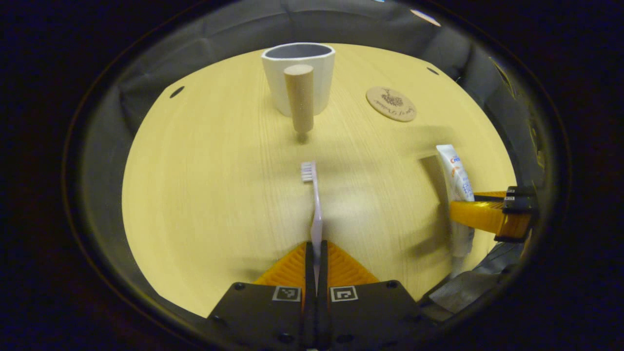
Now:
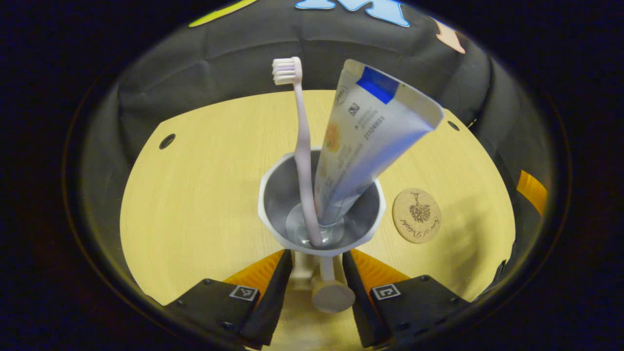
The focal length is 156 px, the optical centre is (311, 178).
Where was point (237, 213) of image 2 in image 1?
[230, 116]
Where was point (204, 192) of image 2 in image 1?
[207, 112]
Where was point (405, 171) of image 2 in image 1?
[370, 87]
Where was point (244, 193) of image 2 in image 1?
[237, 104]
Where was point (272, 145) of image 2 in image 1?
[260, 77]
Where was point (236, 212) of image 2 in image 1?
[230, 116]
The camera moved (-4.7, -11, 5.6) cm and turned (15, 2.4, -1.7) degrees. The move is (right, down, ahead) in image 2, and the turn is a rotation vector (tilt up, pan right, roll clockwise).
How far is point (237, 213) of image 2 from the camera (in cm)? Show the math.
Same point in image 1: (230, 116)
Lens distortion: too large to triangulate
Estimated depth ~ 17.2 cm
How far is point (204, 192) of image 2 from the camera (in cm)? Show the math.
Same point in image 1: (207, 112)
Lens distortion: too large to triangulate
Estimated depth ~ 18.5 cm
